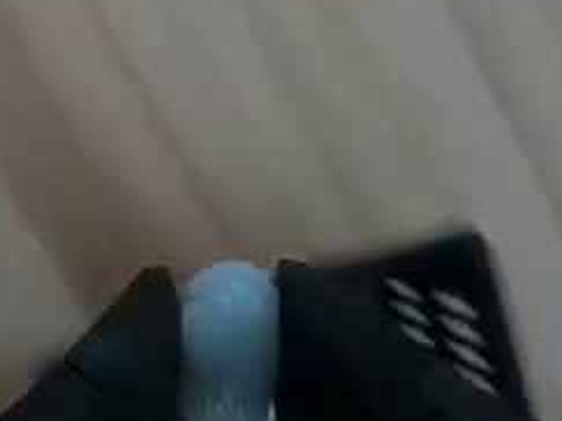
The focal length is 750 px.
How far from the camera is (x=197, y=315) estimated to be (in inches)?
3.93

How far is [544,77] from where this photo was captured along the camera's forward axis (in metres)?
0.25

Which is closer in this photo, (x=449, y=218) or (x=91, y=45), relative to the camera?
(x=91, y=45)

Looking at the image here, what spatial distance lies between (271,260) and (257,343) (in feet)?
0.44

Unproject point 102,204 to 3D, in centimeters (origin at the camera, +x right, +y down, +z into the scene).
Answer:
(-5.4, -0.2, 22.1)

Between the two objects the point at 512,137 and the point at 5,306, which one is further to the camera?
the point at 512,137

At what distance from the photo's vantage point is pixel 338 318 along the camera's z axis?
0.295 feet

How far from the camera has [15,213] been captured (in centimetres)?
21.6

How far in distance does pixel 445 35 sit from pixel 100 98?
107 mm

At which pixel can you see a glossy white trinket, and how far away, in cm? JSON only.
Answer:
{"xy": [225, 338], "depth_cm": 9.9}

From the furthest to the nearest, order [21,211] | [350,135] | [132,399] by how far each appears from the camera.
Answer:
1. [350,135]
2. [21,211]
3. [132,399]

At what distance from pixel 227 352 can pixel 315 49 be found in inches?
5.87

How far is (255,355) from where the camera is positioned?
0.10 metres

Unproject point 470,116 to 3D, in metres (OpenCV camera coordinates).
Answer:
(0.057, -0.029, 0.245)

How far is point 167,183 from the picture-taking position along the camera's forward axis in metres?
0.23

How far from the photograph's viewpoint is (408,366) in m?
0.08

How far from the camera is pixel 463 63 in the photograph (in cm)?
24.3

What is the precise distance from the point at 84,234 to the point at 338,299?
0.14m
